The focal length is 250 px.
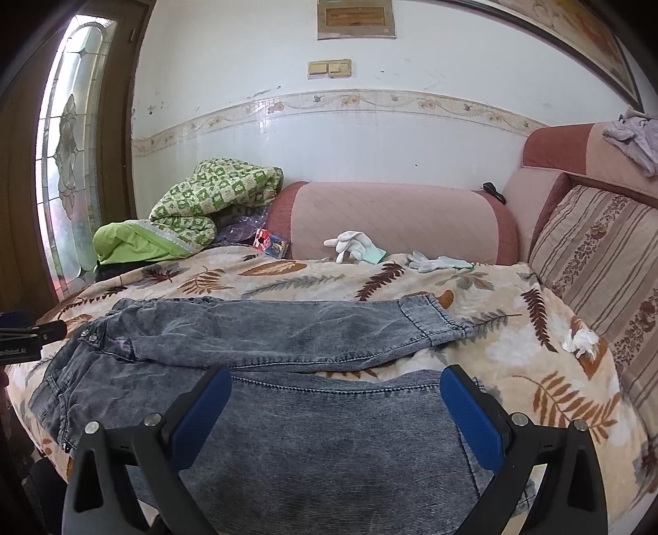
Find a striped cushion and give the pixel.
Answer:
(605,263)

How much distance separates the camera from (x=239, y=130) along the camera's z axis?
86.4 cm

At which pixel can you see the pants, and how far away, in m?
(312, 436), 0.205 m

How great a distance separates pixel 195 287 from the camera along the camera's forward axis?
515 millimetres

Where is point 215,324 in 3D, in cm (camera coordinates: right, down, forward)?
(-18.1, 5.2, 35.6)

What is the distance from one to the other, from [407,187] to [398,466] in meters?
0.76

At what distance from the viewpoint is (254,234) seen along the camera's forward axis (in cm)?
76.0

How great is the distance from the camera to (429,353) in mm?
282

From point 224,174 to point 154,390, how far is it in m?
0.77

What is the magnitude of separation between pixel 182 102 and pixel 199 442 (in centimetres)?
139.8

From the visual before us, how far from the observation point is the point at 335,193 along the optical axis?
2.376 ft

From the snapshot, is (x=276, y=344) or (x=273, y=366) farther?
(x=276, y=344)

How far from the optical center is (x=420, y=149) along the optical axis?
81.9 cm

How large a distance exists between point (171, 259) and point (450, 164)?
3.385 feet

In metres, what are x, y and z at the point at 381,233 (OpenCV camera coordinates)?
(0.131, -0.156, 0.676)

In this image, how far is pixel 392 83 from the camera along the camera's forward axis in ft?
2.35

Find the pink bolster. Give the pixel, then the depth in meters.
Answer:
(394, 217), 0.674 meters

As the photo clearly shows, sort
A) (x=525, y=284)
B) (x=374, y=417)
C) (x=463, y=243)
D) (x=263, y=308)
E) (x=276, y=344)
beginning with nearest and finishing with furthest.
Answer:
(x=374, y=417)
(x=276, y=344)
(x=263, y=308)
(x=525, y=284)
(x=463, y=243)

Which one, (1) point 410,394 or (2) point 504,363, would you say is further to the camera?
(2) point 504,363

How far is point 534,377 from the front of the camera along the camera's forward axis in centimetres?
24.7
